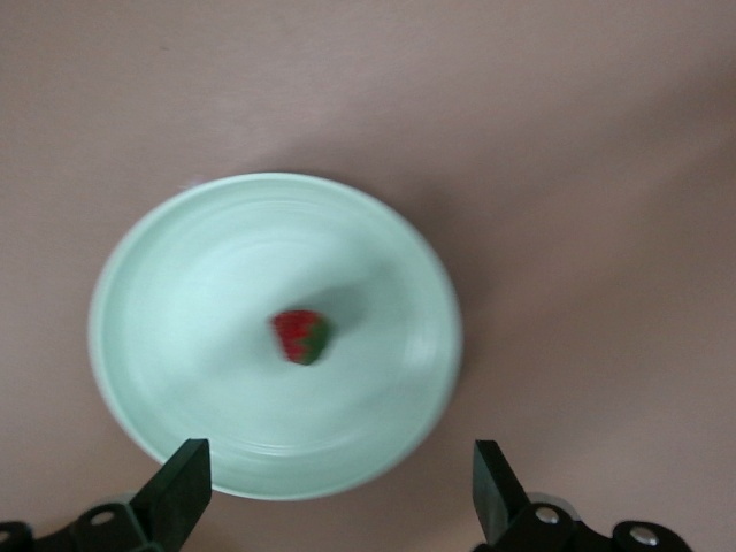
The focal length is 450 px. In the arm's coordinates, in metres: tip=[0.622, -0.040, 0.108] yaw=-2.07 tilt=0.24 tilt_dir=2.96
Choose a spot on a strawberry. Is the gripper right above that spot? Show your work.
Strawberry: at (303, 330)
Where the gripper would land: (339, 328)
Error right in the picture ≈ -0.020 m
Error up in the picture ≈ 0.008 m
Picture right, in the arm's axes = (cos(yaw), sin(yaw)) = (cos(-2.07), sin(-2.07)) = (-0.479, -0.878)
Picture up, in the arm's axes = (-sin(yaw), cos(yaw)) = (0.878, -0.479)
Move = error right × picture right + error up × picture up = -0.020 × (-0.479, -0.878) + 0.008 × (0.878, -0.479) = (0.017, 0.014) m
Target = tip + move = (0.622, -0.040) + (0.017, 0.014) = (0.639, -0.026) m
Length of the move = √(0.017² + 0.014²) = 0.022 m
Lined up (within 0.02 m)? 0.022 ≥ 0.02, so no
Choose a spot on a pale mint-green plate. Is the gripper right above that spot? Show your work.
Pale mint-green plate: at (242, 250)
Where the gripper would land: (339, 328)
Error right in the picture ≈ -0.052 m
Error up in the picture ≈ 0.050 m
Picture right, in the arm's axes = (cos(yaw), sin(yaw)) = (cos(-2.07), sin(-2.07)) = (-0.479, -0.878)
Picture up, in the arm's axes = (-sin(yaw), cos(yaw)) = (0.878, -0.479)
Move = error right × picture right + error up × picture up = -0.052 × (-0.479, -0.878) + 0.050 × (0.878, -0.479) = (0.069, 0.022) m
Target = tip + move = (0.622, -0.040) + (0.069, 0.022) = (0.691, -0.018) m
Length of the move = √(0.069² + 0.022²) = 0.072 m
Lined up (within 0.02 m)? 0.072 ≥ 0.02, so no
